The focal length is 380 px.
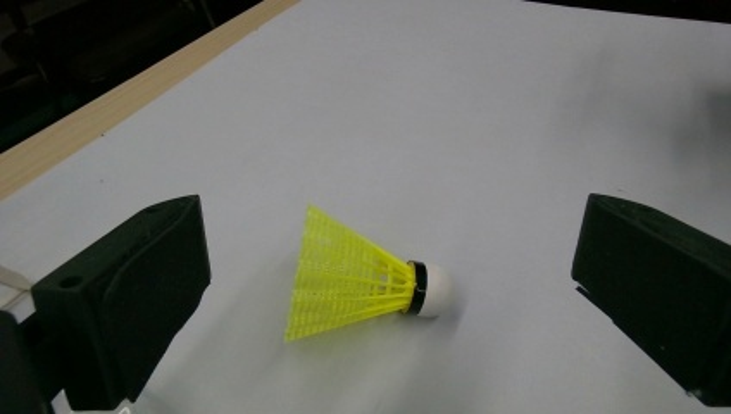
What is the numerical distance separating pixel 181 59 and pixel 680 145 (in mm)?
489

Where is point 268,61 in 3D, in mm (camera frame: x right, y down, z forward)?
(-98, -146, 373)

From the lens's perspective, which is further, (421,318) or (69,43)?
(69,43)

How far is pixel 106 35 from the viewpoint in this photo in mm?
951

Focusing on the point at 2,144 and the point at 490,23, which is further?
the point at 2,144

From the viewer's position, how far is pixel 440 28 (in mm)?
405

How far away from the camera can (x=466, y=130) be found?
0.29 m

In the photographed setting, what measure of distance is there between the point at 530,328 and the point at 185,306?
0.17 metres

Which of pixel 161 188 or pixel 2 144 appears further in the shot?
pixel 2 144

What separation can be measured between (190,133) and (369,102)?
150 mm

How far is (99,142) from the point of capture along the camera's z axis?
11.82 inches

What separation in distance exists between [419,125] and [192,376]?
0.23m

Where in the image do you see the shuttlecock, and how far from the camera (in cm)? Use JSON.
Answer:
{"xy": [359, 280], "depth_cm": 16.9}

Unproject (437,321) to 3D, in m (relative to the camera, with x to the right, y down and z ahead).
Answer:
(0.037, 0.059, 0.191)

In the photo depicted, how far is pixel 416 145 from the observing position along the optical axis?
0.924 feet

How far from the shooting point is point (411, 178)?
0.26m

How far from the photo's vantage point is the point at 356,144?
0.936ft

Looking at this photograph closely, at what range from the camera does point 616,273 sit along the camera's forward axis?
0.258 ft
